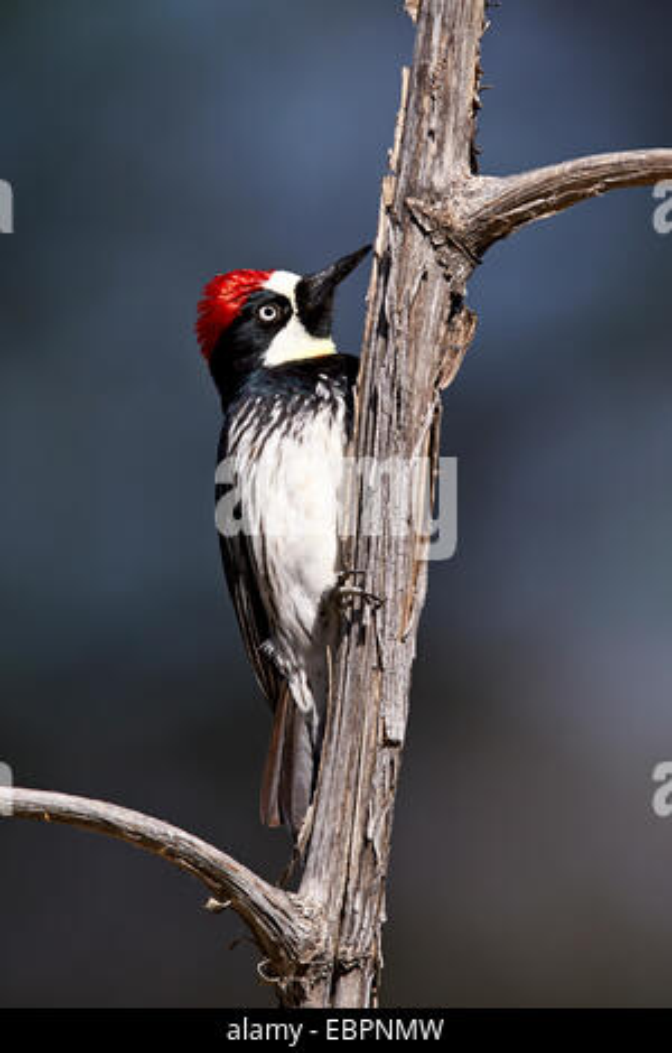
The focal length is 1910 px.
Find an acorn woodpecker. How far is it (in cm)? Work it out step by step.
Location: (283, 498)
Endpoints: (274, 274), (296, 834)
Size in pixels = sqrt((296 - 274)^2 + (834 - 274)^2) = 560 px
Actual size: about 18.5 cm
Depth = focal length * actual size / size in pixels = 1910 * 18.5 / 560 = 63.1 cm
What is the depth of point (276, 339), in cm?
66.9
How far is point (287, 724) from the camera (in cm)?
62.7
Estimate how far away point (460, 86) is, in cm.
51.0
